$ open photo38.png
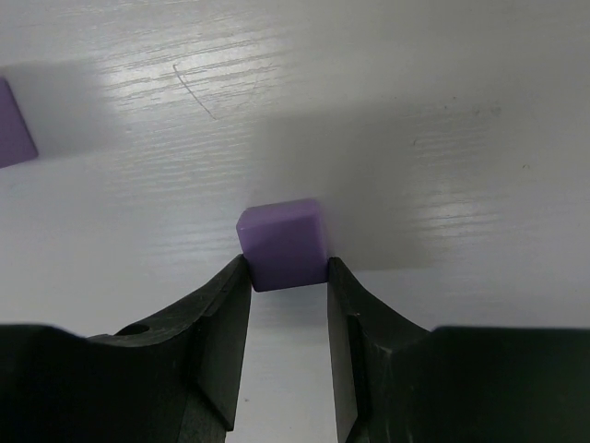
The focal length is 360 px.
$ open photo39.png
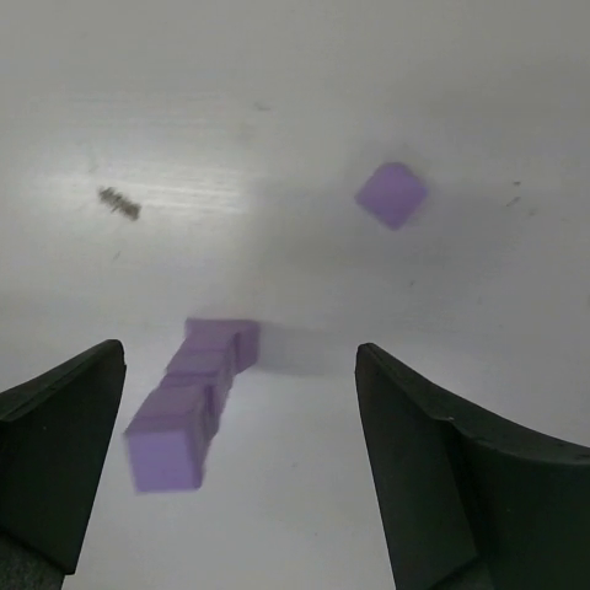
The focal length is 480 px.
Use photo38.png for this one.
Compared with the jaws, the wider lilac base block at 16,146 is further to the left in the image.
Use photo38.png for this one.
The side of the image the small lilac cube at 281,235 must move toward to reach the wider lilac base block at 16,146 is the left.
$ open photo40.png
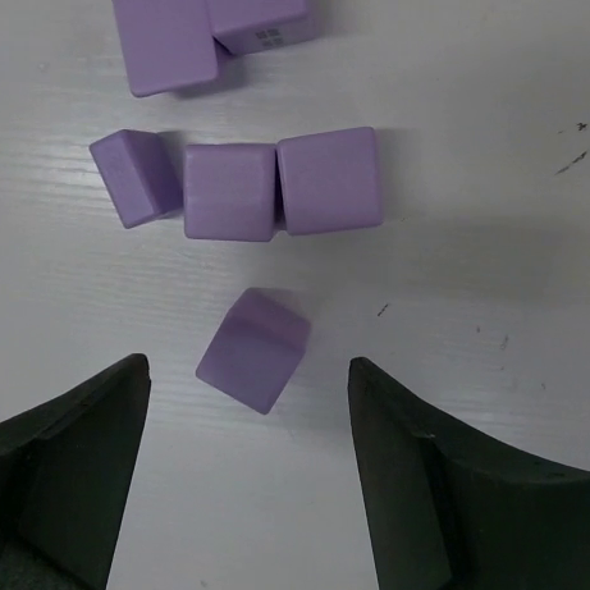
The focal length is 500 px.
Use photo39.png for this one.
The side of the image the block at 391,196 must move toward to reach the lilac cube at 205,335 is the left.
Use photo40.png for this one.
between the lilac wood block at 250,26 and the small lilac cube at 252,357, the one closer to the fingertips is the small lilac cube.
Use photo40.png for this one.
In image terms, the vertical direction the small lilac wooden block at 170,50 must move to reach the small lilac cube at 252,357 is down.
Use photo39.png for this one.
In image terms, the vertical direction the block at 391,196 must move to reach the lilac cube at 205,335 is down.
